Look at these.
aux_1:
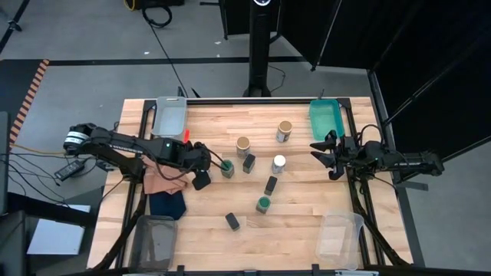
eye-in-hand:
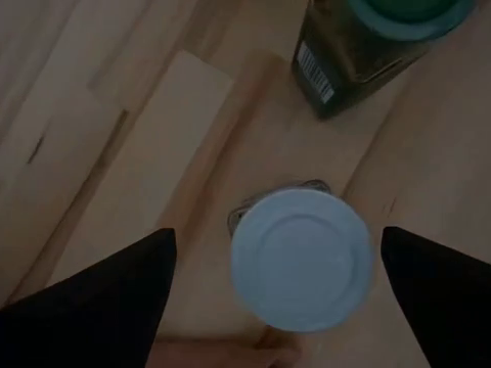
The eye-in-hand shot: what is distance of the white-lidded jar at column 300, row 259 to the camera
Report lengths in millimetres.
Maybe 95 mm.

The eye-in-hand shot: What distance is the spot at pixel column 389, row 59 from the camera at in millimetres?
The depth is 114 mm.

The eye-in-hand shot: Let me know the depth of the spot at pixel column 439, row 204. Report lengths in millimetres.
205 mm from the camera.

